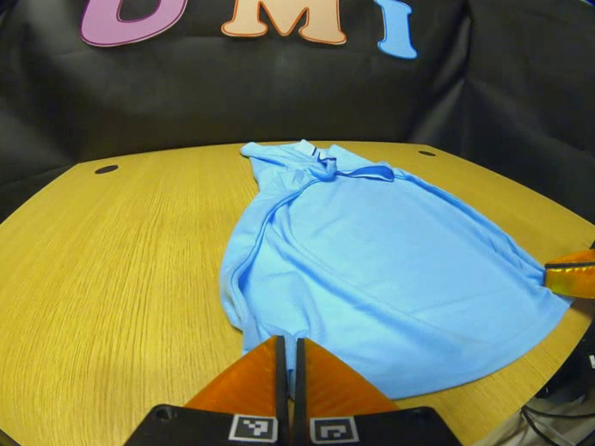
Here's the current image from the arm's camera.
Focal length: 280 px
Seen from the camera, the blue shirt @ (x=364, y=271) lies at a depth of 22 cm.
The distance from the camera to the wooden table @ (x=89, y=287) is 18 cm.
The depth of the spot at pixel (x=338, y=105) is 71 cm.
From where the picture was taken, the spot at pixel (x=64, y=206) is about 31 cm away.
Relative to the camera, the spot at pixel (x=401, y=49) is deeper than the spot at pixel (x=241, y=60) by 9 cm.
Measured from the camera, the spot at pixel (x=389, y=366) is 14 cm away.
The spot at pixel (x=101, y=132) is at a depth of 52 cm.
